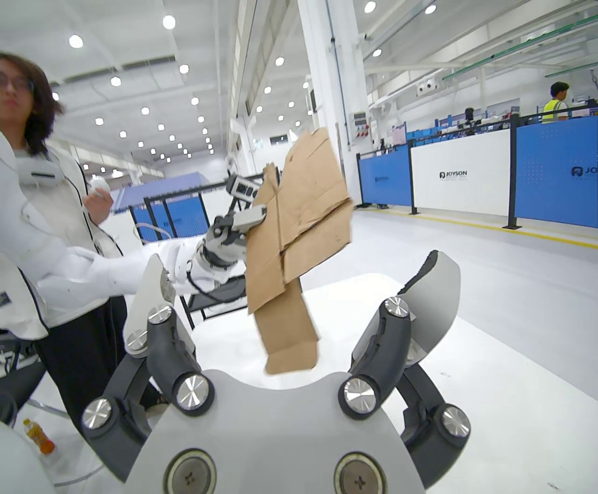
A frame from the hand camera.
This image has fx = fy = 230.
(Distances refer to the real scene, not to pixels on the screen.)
Prompt: How far are the spot at [387, 191] and the spot at [495, 80] from each other?
Response: 3.09 m

Prompt: Tell me the distance from the viewpoint to the spot at [179, 155].
Response: 5.96 m

Prompt: Work out how far the spot at [141, 26] is from the camera's viewpoint.
Response: 3.13 m

Prompt: Find which of the spot at [387, 191] and the spot at [329, 228] lies farther from the camera.
Response: the spot at [387, 191]

Prompt: The spot at [329, 228] is how far from the spot at [495, 243]?
Response: 2.81 m

Prompt: How far back from the lens is the spot at [400, 307]?
Response: 0.08 m

Prompt: What's the depth to the spot at [495, 80]?
Response: 3.61 m

